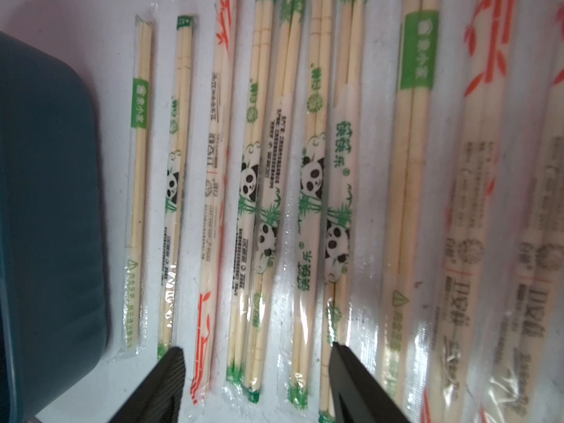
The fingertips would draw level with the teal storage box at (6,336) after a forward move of 2.8 centimeters.
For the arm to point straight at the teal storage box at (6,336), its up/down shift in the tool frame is 2.3 centimeters down.
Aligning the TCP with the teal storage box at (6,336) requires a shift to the left.
